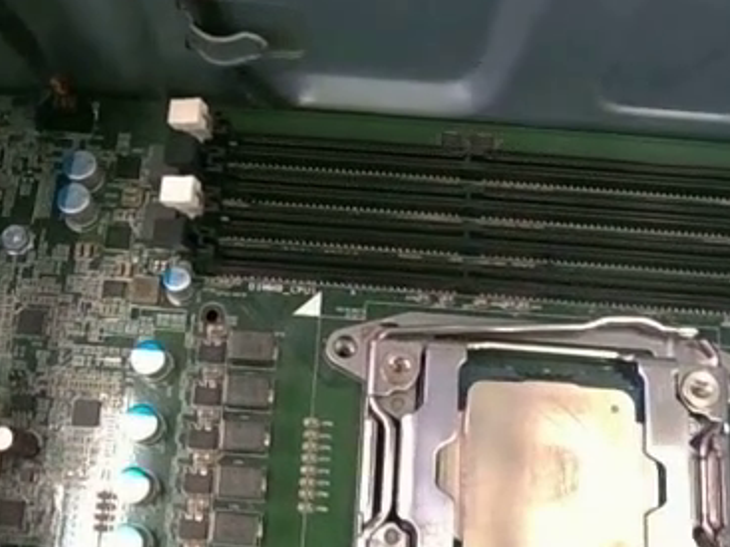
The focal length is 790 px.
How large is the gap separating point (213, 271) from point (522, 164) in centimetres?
8.1

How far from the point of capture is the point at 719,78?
0.194 m

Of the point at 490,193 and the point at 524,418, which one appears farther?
the point at 490,193

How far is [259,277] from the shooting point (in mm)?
190

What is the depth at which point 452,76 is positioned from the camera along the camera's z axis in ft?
0.660

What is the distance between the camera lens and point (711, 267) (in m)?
0.198

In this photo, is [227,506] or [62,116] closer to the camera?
[227,506]

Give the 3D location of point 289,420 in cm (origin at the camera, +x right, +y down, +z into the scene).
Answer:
(-1.7, 3.4, 18.0)

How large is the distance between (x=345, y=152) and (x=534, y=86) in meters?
0.048

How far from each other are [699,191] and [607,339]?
0.046 m

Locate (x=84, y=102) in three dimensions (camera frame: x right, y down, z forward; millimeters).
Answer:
(-72, -44, 204)

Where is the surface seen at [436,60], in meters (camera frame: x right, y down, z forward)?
(0.017, -0.050, 0.196)

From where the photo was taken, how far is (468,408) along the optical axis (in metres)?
0.177

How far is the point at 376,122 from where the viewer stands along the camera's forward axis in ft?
0.679

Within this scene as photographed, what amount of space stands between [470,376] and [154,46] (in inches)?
4.21

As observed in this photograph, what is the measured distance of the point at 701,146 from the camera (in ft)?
0.688

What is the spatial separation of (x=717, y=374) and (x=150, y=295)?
134 millimetres

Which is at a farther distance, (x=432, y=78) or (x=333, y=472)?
(x=432, y=78)

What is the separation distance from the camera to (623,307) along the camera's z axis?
0.196 m

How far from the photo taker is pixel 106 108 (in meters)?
0.204
